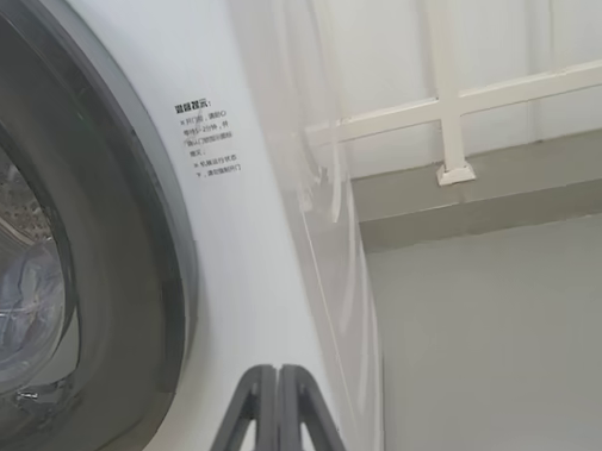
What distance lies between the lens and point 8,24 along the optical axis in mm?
304

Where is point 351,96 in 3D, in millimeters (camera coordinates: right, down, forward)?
(101, -268, 1322)

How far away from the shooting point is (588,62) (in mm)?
1252

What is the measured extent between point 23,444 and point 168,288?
0.221 metres

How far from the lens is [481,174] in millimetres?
1329

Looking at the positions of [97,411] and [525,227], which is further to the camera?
[525,227]

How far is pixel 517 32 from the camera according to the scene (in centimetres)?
125.3

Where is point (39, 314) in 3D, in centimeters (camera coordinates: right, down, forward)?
(-24.5, 8.1, 52.3)

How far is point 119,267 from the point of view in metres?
0.364

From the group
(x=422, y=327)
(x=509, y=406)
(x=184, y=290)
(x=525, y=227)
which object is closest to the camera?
(x=184, y=290)

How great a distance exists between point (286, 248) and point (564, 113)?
115.6 cm

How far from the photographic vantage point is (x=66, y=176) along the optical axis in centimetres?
34.7

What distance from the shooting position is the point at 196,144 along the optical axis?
0.364 m

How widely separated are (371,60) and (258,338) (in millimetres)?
997

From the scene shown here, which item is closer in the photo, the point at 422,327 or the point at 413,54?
the point at 422,327

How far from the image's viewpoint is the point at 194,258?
1.273 ft

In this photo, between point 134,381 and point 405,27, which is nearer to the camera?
point 134,381

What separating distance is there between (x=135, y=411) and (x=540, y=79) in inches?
43.90

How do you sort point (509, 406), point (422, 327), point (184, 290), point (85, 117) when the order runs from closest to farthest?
point (85, 117), point (184, 290), point (509, 406), point (422, 327)

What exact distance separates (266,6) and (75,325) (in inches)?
10.23

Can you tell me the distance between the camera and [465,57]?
128.1 cm

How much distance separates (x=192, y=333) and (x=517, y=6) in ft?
3.560

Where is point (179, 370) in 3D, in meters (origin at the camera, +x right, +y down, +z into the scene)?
(-0.084, 0.099, 0.385)
